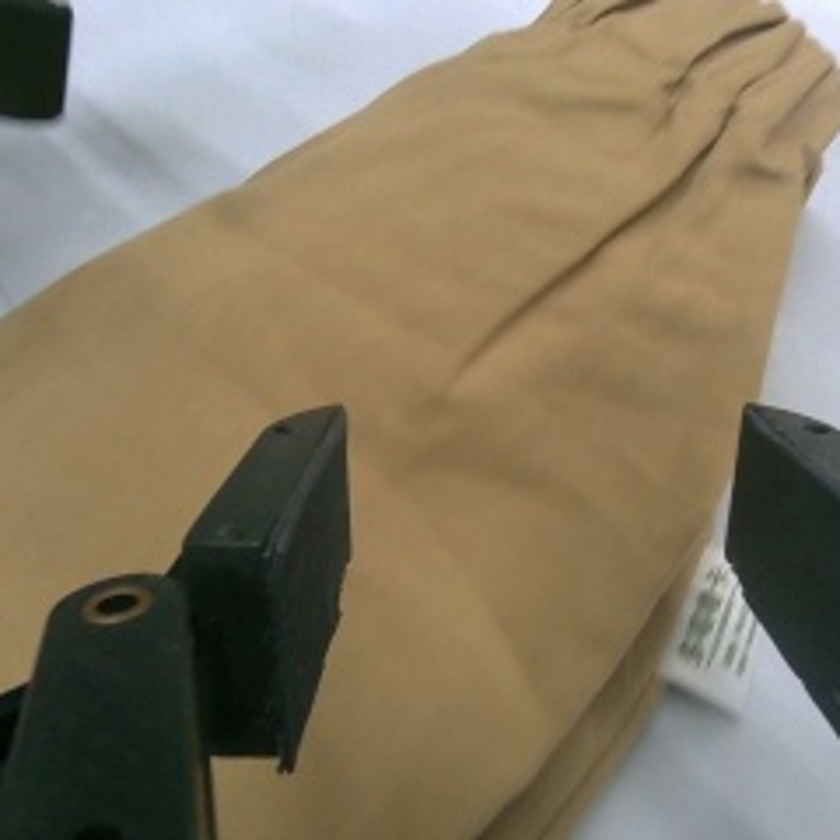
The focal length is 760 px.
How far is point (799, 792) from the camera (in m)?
0.126
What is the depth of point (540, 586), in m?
0.138
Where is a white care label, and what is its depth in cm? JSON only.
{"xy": [705, 659], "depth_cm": 13.9}
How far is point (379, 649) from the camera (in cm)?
12.2
